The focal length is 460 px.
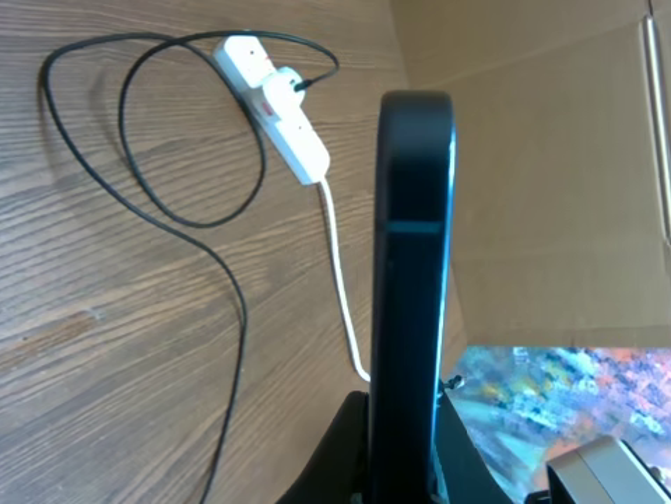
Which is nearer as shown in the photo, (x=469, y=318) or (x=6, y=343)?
(x=6, y=343)

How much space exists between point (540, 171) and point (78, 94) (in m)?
0.77

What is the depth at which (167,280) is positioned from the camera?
47.0 centimetres

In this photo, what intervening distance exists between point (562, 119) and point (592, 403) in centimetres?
62.6

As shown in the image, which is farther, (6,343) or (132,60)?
(132,60)

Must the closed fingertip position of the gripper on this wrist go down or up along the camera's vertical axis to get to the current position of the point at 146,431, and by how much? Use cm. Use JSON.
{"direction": "down", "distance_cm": 13.3}

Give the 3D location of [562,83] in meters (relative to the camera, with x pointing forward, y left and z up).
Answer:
(0.797, -0.418, 0.311)

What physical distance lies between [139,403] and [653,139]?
34.34 inches

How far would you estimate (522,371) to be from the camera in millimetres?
1034

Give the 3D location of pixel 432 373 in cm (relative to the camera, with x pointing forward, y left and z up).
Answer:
(6.6, -1.4, -1.8)

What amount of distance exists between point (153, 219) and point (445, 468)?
451 millimetres

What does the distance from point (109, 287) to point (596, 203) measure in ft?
2.68

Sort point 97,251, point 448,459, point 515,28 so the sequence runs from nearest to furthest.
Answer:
point 448,459 < point 97,251 < point 515,28

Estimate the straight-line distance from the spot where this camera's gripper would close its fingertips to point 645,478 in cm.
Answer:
9.0

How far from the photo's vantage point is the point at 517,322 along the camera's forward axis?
38.88 inches

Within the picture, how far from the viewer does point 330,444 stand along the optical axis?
68mm

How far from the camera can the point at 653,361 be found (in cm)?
86.6

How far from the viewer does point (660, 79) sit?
71.6cm

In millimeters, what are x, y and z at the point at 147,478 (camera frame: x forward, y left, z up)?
(433, 172, -208)

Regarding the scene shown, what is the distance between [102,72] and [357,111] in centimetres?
43.0

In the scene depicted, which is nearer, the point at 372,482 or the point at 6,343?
the point at 372,482

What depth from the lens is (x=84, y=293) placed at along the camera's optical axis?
40.8 centimetres

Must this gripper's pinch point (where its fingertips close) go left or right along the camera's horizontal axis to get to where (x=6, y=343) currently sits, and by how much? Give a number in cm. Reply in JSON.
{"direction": "left", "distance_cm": 25.3}

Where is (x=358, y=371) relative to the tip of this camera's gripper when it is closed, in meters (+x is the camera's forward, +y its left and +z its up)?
(0.610, -0.029, -0.152)

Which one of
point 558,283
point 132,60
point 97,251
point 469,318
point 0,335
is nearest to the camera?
point 0,335

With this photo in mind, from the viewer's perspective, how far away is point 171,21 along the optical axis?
506mm

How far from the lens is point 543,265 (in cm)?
91.6
